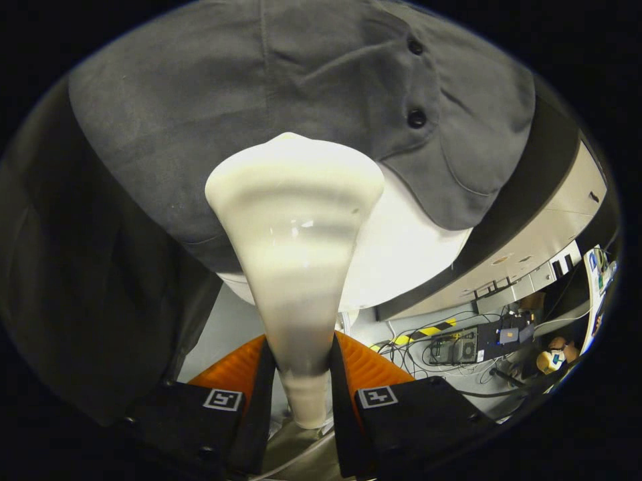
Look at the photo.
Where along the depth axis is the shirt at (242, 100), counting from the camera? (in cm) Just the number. 10.6
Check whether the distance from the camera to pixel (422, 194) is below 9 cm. no
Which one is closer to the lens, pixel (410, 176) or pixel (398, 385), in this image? pixel (398, 385)
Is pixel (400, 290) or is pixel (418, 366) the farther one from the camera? pixel (418, 366)
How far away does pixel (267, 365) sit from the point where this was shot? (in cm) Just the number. 9.7
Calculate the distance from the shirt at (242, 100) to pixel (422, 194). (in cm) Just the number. 17.8
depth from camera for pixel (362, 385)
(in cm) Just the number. 7.8
